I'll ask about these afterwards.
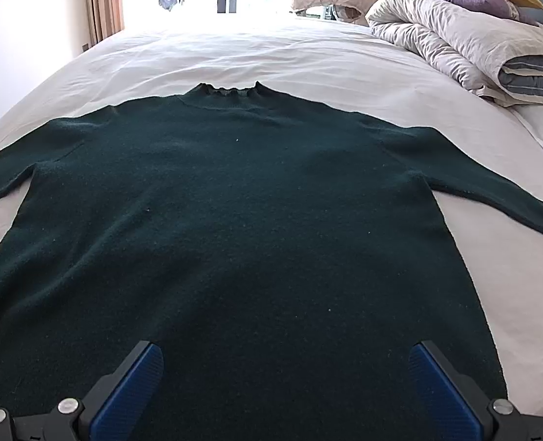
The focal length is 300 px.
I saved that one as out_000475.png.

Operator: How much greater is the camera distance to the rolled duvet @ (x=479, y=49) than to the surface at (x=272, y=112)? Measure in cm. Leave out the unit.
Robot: 27.9
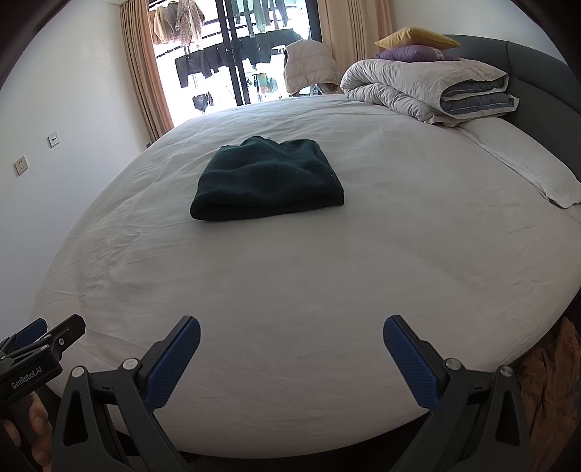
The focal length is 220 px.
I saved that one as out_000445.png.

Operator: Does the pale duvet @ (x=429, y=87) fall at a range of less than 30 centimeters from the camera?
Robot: no
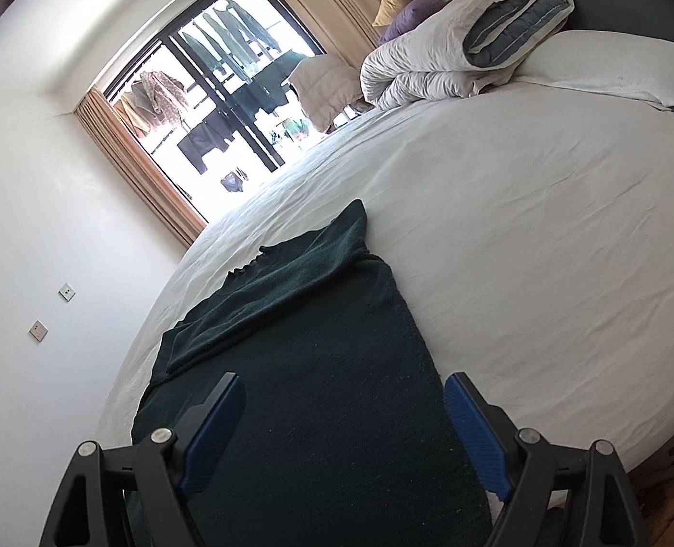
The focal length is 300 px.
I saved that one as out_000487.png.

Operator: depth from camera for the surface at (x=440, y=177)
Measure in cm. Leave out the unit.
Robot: 42.3
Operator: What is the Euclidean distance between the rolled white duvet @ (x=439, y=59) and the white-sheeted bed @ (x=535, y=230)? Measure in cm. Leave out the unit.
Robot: 85.0
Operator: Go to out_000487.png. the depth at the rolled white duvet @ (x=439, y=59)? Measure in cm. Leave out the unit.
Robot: 73.7
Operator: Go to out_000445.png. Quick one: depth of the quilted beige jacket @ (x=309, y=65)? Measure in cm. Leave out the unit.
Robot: 173.4
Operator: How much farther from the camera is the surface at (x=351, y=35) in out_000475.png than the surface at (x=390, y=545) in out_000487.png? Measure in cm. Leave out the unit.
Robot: 107.5
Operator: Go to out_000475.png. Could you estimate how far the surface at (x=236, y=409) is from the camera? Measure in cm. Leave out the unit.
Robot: 15.4
